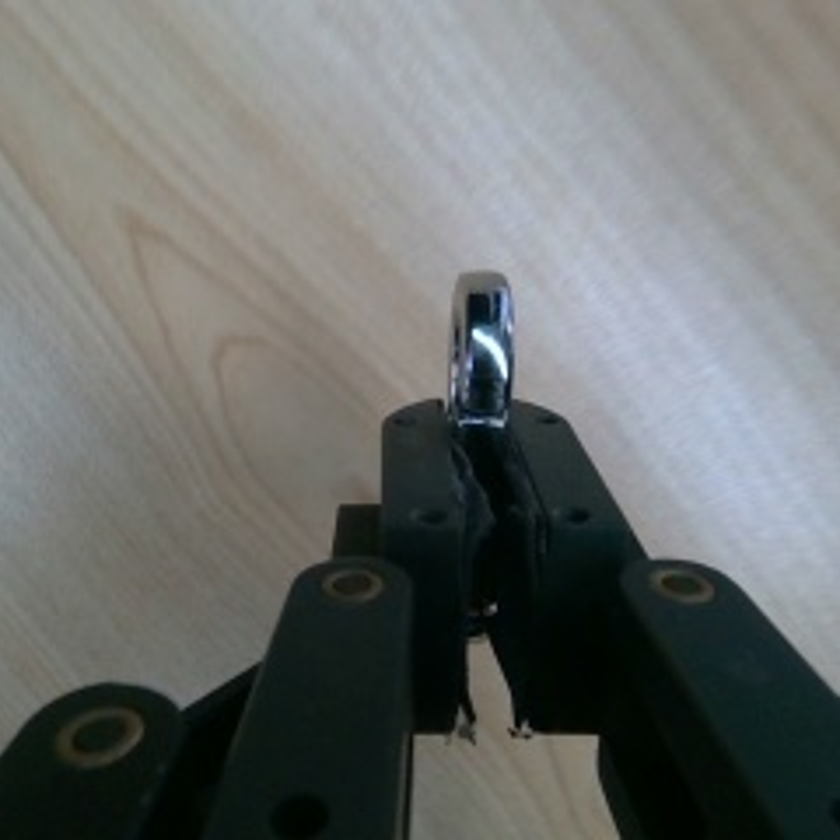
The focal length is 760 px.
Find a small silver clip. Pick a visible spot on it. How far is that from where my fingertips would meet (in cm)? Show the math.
Where the fingertips would meet: at (464, 463), depth ≈ 11.2 cm
Small silver clip: at (481, 372), depth ≈ 9.8 cm
Ahead = object depth - fingertip depth = 9.8 - 11.2 = -1.4 cm
Right of the fingertips ≈ 0.1 cm
Down from the fingertips ≈ -1.2 cm
Total distance = sqrt(ahead^2 + right^2 + down^2) = sqrt((-1.4)^2 + 0.1^2 + (-1.2)^2) = 1.8 cm
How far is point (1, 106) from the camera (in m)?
0.147
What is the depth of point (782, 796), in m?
0.048
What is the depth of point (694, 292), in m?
0.154
